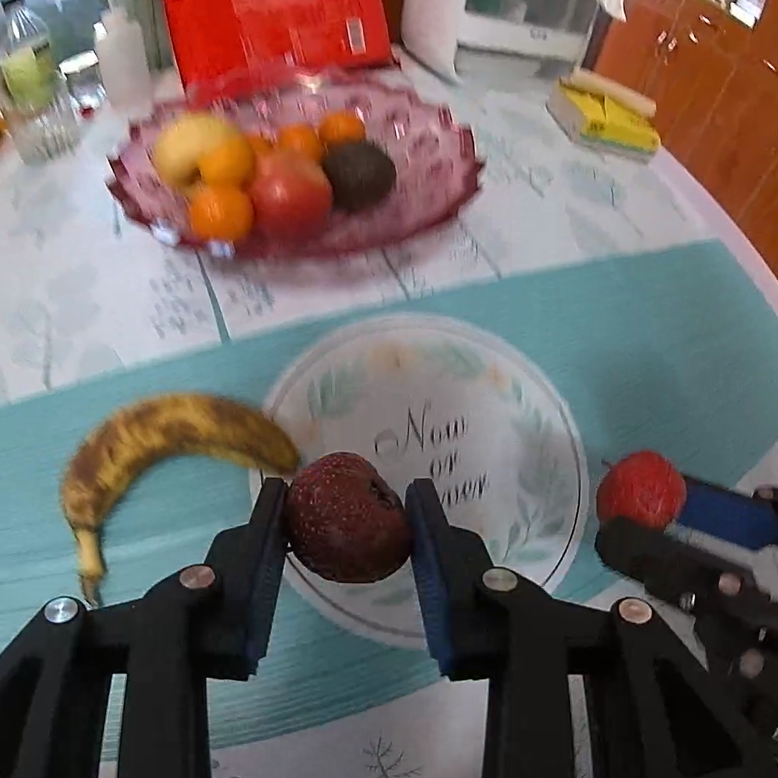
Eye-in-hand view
[request] Please work out how wide the dark red round fruit located at (347, 517) is. Say it as you would aloud.
[reply] three centimetres
[request] checking depth order, the red box located at (273, 31) or the dark red round fruit located at (347, 517) nearer the camera?
[reply] the dark red round fruit
[request] Please report the distance between the lens and the yellow packet located at (603, 113). Say it as you would aloud.
[reply] forty-three centimetres
[request] Of the printed circle located at (440, 439) and the spotted banana located at (173, 443), which has the smaller depth?
[reply] the spotted banana
